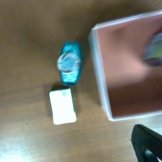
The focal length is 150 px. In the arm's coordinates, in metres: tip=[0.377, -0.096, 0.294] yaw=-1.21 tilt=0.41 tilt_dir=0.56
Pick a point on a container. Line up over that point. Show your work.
Container: pixel (100, 74)
Where the gripper would land: (74, 88)
Error right in the picture ~ 0.055 m
Error up in the picture ~ 0.037 m
Picture right, in the arm's axes = (cos(yaw), sin(yaw)) = (cos(-1.21), sin(-1.21)) = (0.353, -0.936)
Picture up, in the arm's axes = (-sin(yaw), cos(yaw)) = (0.936, 0.353)
Move = error right * picture right + error up * picture up = 0.055 * (0.353, -0.936) + 0.037 * (0.936, 0.353) = (0.054, -0.038) m
New position = tip + move = (0.377, -0.096) + (0.054, -0.038) = (0.431, -0.134) m
Length of the move = sqrt(0.054**2 + (-0.038)**2) = 0.066 m
Already lined up (within 0.02 m)? 0.066 >= 0.02, so no
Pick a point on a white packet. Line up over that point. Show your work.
White packet: pixel (63, 106)
Where the gripper would land: (74, 88)
Error right in the picture ~ -0.027 m
Error up in the picture ~ -0.045 m
Picture right, in the arm's axes = (cos(yaw), sin(yaw)) = (cos(-1.21), sin(-1.21)) = (0.353, -0.936)
Picture up, in the arm's axes = (-sin(yaw), cos(yaw)) = (0.936, 0.353)
Move = error right * picture right + error up * picture up = -0.027 * (0.353, -0.936) + (-0.045) * (0.936, 0.353) = (-0.052, 0.009) m
New position = tip + move = (0.377, -0.096) + (-0.052, 0.009) = (0.325, -0.087) m
Length of the move = sqrt((-0.052)**2 + 0.009**2) = 0.053 m
Already lined up (within 0.02 m)? 0.053 >= 0.02, so no
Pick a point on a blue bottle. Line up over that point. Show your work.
Blue bottle: pixel (69, 64)
Where the gripper would land: (74, 88)
Error right in the picture ~ -0.003 m
Error up in the picture ~ 0.052 m
Picture right, in the arm's axes = (cos(yaw), sin(yaw)) = (cos(-1.21), sin(-1.21)) = (0.353, -0.936)
Picture up, in the arm's axes = (-sin(yaw), cos(yaw)) = (0.936, 0.353)
Move = error right * picture right + error up * picture up = -0.003 * (0.353, -0.936) + 0.052 * (0.936, 0.353) = (0.048, 0.021) m
New position = tip + move = (0.377, -0.096) + (0.048, 0.021) = (0.425, -0.075) m
Length of the move = sqrt(0.048**2 + 0.021**2) = 0.052 m
Already lined up (within 0.02 m)? 0.052 >= 0.02, so no
